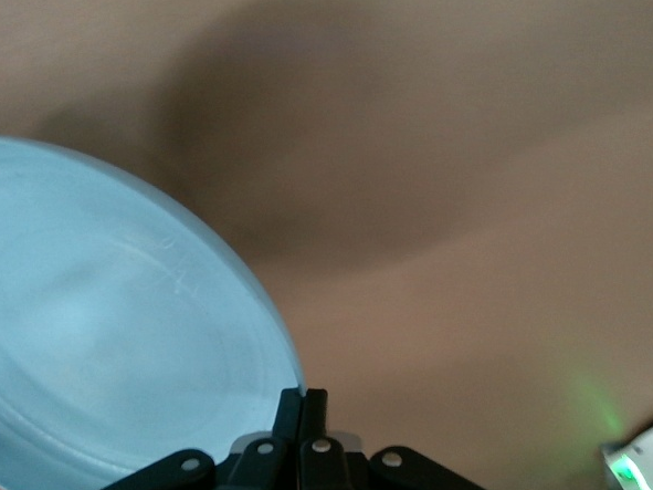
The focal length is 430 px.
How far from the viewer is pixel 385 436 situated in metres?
0.487

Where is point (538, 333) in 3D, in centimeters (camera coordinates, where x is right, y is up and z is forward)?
(20.2, -8.4, 39.9)

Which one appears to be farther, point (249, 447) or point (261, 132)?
point (261, 132)

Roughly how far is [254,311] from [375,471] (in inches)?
2.74

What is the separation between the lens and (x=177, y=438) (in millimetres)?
196

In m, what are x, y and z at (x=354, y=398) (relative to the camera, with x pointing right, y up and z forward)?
(0.029, -0.164, 0.451)

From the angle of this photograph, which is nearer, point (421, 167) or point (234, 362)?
point (234, 362)

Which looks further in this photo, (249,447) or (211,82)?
(211,82)

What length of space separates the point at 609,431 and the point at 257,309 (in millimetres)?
535

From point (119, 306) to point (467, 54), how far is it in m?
0.239

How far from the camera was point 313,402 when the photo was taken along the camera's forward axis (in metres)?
0.146

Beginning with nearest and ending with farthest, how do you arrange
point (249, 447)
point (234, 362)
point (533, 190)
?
point (249, 447), point (234, 362), point (533, 190)

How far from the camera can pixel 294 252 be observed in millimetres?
346

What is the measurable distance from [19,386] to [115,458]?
0.055 metres

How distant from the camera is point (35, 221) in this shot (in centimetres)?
15.6

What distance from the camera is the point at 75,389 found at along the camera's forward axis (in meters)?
0.196

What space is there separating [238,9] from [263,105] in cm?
5.6

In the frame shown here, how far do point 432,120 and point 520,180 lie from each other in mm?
84

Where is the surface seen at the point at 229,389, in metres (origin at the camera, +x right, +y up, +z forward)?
(-0.041, -0.061, 0.179)

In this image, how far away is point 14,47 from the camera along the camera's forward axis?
0.854 feet

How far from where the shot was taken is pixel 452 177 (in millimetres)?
309

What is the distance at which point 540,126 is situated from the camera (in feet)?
0.944

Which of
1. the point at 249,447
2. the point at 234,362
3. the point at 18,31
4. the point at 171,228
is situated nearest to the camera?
the point at 249,447
